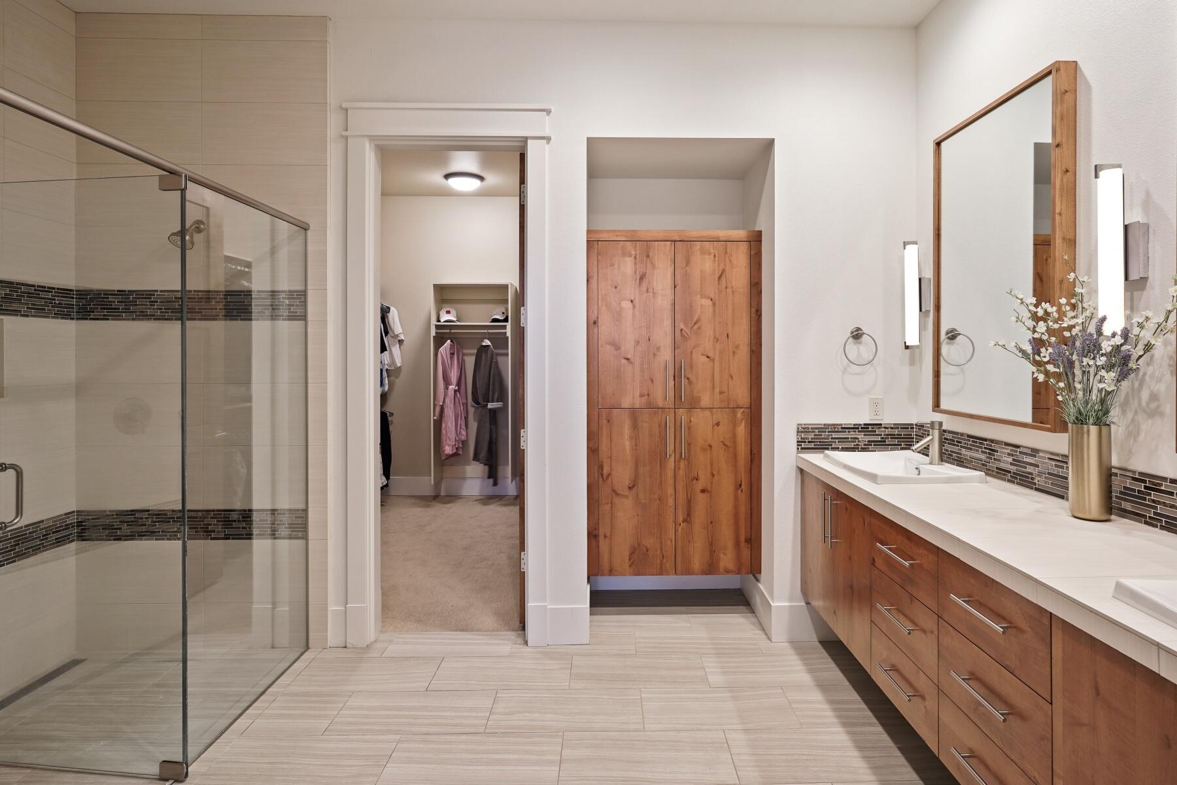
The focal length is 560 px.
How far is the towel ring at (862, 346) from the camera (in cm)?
283.5
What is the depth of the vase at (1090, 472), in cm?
176.7
